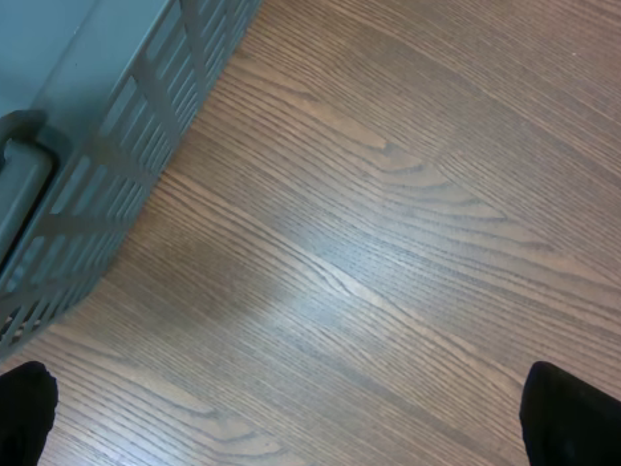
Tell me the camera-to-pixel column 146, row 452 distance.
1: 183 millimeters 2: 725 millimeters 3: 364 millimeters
3
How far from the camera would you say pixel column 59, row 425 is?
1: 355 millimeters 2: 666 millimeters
1
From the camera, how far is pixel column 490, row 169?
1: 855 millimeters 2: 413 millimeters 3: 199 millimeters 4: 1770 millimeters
2
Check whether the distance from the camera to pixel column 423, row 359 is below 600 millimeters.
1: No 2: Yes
2
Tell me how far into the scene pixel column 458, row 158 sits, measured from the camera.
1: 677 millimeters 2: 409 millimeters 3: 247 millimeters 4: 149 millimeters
2
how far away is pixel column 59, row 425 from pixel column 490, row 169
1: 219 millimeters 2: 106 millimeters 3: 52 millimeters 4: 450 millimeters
4
